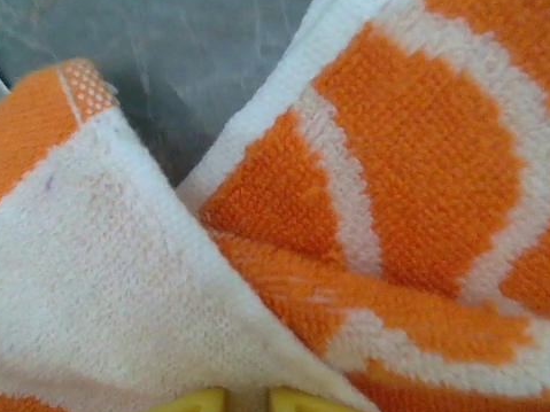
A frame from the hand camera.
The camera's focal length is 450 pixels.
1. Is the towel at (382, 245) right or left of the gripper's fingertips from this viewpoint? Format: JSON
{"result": "right"}
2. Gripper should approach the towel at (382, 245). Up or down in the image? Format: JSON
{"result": "up"}
